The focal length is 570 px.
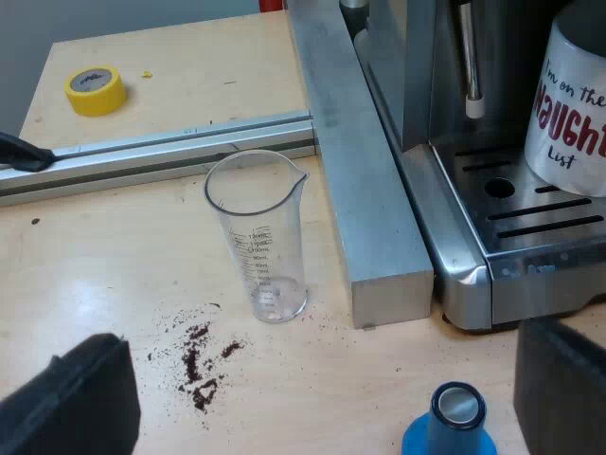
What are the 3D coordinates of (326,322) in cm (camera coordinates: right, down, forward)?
(1.1, 5.5, 38.9)

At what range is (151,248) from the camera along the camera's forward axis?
451 mm

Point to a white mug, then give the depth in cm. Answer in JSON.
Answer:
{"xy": [570, 118], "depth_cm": 33.7}

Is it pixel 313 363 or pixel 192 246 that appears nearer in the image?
pixel 313 363

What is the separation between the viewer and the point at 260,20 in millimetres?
693

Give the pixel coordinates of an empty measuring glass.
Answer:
(261, 237)

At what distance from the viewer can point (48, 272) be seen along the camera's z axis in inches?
17.53

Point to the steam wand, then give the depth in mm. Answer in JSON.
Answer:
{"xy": [470, 66], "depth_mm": 369}

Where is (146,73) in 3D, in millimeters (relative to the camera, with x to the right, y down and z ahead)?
(-180, -185, 633)

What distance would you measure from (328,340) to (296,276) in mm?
48

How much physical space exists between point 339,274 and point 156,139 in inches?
8.34

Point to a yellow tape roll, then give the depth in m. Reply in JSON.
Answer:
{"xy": [95, 90], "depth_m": 0.569}

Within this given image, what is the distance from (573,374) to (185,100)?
551 millimetres

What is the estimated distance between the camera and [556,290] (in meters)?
0.35

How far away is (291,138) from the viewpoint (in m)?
0.50

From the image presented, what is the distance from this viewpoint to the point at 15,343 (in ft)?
1.32

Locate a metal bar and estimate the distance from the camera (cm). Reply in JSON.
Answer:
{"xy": [354, 161], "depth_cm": 42.2}

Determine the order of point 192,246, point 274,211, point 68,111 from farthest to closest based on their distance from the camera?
point 68,111 → point 192,246 → point 274,211

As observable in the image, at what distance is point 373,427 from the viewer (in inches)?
13.26

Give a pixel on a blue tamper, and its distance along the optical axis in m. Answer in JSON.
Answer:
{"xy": [453, 422], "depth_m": 0.262}

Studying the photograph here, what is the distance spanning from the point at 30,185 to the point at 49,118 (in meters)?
0.12

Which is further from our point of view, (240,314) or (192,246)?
(192,246)

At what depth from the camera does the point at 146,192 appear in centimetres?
49.7
